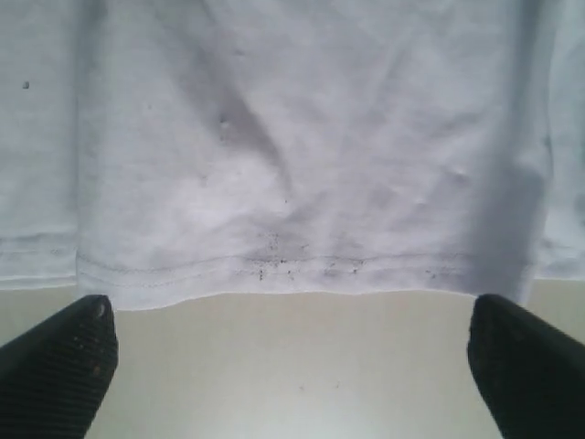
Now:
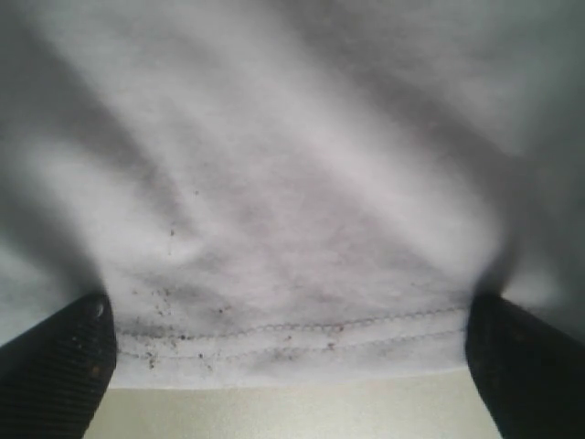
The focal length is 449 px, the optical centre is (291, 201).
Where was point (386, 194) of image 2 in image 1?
[394, 186]
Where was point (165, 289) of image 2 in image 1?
[276, 233]
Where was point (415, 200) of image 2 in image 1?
[408, 190]
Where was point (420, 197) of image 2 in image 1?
[410, 188]
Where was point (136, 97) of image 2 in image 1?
[287, 134]
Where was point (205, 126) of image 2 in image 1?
[314, 150]
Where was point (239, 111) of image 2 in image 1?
[332, 143]
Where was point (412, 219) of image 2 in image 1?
[406, 199]
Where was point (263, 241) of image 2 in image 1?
[333, 208]
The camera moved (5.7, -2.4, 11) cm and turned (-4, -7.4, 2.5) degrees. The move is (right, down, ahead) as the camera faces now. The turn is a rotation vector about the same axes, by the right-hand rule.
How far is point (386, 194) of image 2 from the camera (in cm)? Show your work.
Match in image 1: (394, 186)
Lens distortion: small
Without the rotation = (394, 186) rotated by (4, 7.4, -2.5) degrees = (456, 147)
Parallax in x = 456 - 386 = 70 px
Pixels from centre = 456 - 291 = 165 px
Depth = (focal length * move right - pixels from centre * move ahead) / parallax = (449 * 5.7 - 165 * 11) / 70 = (2559.3 - 1815) / 70 = 744.3 / 70 = 10.6 cm
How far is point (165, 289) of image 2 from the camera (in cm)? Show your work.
Match in image 1: (276, 233)
Lens distortion: small
Without the rotation = (276, 233) rotated by (4, 7.4, -2.5) degrees = (335, 201)
Parallax in x = 335 - 165 = 170 px
Pixels from centre = 335 - 291 = 44 px
Depth = (focal length * move right - pixels from centre * move ahead) / parallax = (449 * 5.7 - 44 * 11) / 170 = (2559.3 - 484) / 170 = 2075.3 / 170 = 12.2 cm
